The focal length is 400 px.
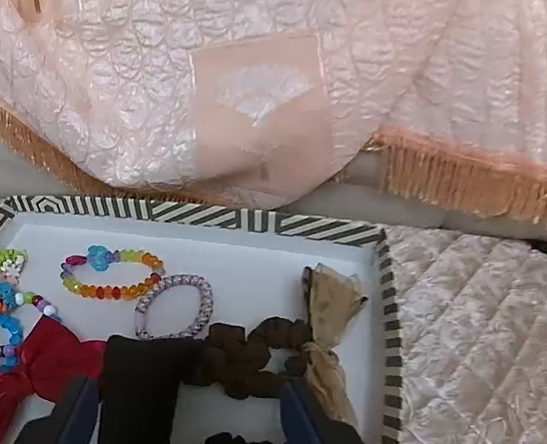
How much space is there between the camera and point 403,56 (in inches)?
9.87

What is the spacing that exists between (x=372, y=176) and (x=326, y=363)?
6.47 inches

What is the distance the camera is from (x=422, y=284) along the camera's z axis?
0.977ft

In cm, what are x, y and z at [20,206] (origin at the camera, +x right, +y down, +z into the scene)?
(-23.1, -2.1, 31.9)

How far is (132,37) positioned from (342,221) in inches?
8.68

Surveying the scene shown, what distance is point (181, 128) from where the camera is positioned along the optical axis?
28.9 cm

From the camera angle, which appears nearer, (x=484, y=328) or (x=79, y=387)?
(x=79, y=387)

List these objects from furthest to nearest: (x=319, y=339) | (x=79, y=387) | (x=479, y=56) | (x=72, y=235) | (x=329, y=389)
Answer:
(x=72, y=235) > (x=479, y=56) > (x=319, y=339) > (x=329, y=389) > (x=79, y=387)

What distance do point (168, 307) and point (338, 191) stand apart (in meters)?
0.16

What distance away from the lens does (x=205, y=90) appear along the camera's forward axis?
287 mm

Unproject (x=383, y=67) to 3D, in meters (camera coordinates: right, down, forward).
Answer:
(0.078, -0.105, 0.255)

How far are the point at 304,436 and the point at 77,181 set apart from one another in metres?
0.35

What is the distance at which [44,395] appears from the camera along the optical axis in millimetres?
188

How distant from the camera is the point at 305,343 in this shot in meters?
0.22

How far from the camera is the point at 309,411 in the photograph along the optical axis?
95 mm

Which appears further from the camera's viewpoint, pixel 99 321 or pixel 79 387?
pixel 99 321

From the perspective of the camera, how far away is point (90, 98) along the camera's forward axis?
0.969 feet

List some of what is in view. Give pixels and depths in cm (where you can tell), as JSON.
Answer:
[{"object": "black band", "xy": [138, 423]}, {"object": "red bow", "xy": [20, 383], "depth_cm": 18.8}]
